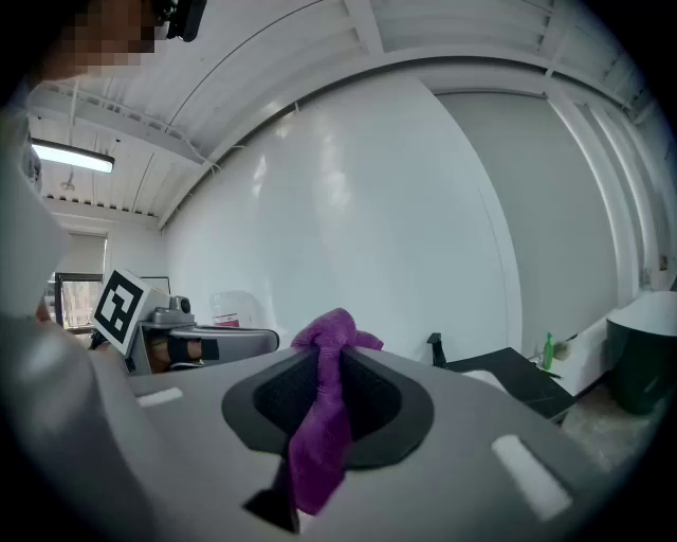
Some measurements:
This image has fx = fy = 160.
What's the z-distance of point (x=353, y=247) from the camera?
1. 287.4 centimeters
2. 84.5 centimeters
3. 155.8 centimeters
2
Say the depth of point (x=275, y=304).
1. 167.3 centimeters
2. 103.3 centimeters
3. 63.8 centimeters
2
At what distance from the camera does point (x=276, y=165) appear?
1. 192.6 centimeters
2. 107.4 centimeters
2
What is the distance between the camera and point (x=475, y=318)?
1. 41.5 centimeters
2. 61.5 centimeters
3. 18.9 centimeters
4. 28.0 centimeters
2
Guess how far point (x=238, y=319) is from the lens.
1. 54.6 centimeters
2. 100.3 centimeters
2
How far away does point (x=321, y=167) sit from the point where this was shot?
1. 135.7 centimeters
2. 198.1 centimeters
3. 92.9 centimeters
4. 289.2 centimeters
3
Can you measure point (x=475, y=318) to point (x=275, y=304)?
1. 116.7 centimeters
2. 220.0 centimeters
1
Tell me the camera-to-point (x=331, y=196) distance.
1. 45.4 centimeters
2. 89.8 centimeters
2
